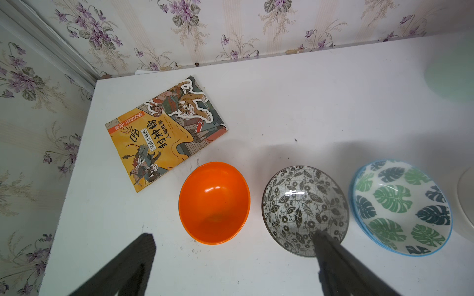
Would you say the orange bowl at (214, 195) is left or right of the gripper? Left, judging by the image.
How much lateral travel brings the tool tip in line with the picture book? 0.171 m to the left, more or less.
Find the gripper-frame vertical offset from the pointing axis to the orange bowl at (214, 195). Go 0.124 m down.
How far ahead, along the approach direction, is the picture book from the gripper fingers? The picture book is 0.289 m ahead.
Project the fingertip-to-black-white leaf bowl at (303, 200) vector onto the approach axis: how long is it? That'd be 0.152 m.
